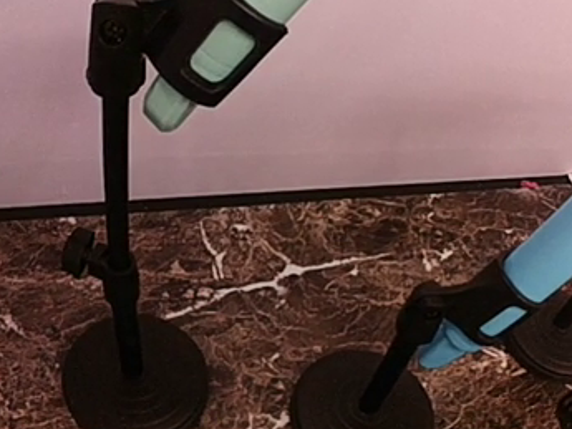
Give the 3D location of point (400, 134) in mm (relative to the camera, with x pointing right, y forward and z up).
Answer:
(122, 597, 85)

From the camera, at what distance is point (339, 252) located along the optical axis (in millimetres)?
541

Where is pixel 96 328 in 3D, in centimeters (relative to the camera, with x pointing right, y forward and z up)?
(-14.9, 42.4, -8.9)

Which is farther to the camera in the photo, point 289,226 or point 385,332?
point 289,226

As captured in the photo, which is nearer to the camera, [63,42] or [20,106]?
[63,42]

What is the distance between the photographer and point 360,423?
1.302 feet

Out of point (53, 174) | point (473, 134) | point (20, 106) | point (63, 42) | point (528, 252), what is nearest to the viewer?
point (528, 252)

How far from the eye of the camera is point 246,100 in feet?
1.698

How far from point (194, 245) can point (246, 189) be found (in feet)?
0.342

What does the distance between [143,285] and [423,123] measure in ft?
1.095

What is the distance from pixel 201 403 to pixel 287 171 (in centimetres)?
27.4

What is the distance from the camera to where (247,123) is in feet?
1.766

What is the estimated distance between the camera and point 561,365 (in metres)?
0.460

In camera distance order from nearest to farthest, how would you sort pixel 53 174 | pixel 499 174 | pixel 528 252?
pixel 528 252 < pixel 53 174 < pixel 499 174

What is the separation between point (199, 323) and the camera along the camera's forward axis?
1.519 feet

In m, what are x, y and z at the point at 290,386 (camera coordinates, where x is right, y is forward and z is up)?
(0.002, 0.435, -0.135)

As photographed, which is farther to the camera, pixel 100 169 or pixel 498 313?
pixel 100 169

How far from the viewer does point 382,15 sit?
484 millimetres

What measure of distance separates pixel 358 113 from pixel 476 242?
0.609ft

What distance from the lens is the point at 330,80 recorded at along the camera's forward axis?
52.4 cm

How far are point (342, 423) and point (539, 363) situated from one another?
0.197 m

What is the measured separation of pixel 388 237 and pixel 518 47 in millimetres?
244

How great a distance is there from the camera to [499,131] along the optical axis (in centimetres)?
63.2
